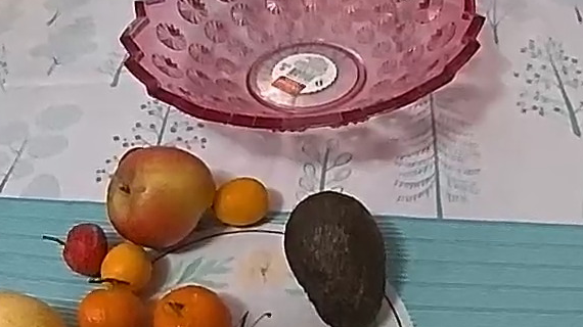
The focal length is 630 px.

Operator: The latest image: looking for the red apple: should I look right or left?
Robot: left
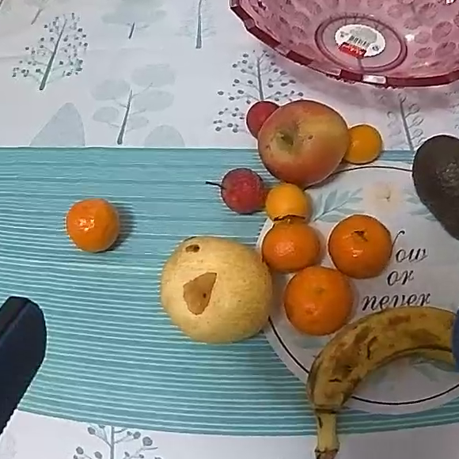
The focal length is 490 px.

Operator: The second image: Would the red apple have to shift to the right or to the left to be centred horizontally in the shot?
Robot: left
